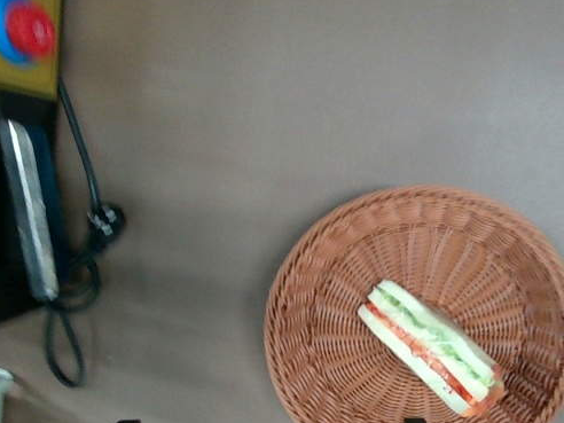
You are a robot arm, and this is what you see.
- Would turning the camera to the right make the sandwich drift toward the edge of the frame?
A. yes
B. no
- B
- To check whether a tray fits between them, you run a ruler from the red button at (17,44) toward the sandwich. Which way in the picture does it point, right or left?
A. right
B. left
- A
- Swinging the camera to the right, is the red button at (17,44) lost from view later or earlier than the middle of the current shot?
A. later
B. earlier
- B
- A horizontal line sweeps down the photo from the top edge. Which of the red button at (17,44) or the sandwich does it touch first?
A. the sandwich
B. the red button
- B
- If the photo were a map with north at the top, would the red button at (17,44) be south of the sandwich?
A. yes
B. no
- B
